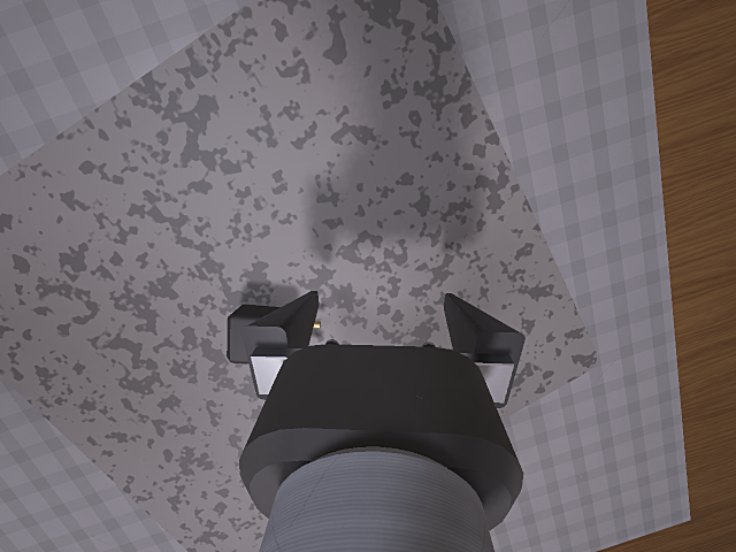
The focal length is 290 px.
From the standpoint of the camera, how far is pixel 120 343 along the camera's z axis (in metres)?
0.193

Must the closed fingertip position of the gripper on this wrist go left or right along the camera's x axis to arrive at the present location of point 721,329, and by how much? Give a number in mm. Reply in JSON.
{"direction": "right", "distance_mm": 1527}

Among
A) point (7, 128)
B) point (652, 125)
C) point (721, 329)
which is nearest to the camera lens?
point (7, 128)

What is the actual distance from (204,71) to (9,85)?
0.105 m

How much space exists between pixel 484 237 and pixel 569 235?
2.40 inches

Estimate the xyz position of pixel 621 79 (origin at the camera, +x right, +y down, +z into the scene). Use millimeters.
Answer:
(157, -122, 180)

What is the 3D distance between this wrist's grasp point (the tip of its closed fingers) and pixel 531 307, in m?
0.119

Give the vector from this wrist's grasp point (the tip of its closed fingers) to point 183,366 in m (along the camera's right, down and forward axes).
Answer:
(-0.134, 0.049, 0.037)

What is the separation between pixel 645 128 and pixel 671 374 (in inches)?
7.43

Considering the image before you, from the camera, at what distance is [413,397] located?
0.076 metres

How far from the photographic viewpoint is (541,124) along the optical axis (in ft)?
0.600

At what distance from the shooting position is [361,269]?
0.193 m

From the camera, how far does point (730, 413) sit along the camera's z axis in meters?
1.364

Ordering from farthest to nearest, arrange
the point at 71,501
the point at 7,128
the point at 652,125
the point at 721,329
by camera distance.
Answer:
the point at 721,329, the point at 71,501, the point at 652,125, the point at 7,128

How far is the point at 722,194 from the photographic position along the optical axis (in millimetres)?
1128

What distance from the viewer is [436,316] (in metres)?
0.204

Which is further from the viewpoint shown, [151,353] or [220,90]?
[151,353]

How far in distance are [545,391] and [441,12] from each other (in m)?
0.263

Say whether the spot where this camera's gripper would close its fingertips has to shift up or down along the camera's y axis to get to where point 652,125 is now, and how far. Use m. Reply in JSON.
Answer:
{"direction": "up", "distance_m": 0.110}

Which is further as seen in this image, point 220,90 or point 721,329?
point 721,329

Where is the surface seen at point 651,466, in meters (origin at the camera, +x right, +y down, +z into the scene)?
(0.243, 0.163, 0.250)

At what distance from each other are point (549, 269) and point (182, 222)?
24.3 centimetres

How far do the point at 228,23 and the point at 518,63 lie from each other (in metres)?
0.167

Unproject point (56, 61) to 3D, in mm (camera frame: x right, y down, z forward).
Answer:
(-170, -117, 159)

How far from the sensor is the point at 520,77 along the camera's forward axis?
176 millimetres

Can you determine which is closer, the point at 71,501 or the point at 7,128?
the point at 7,128

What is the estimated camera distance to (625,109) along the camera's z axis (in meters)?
0.184
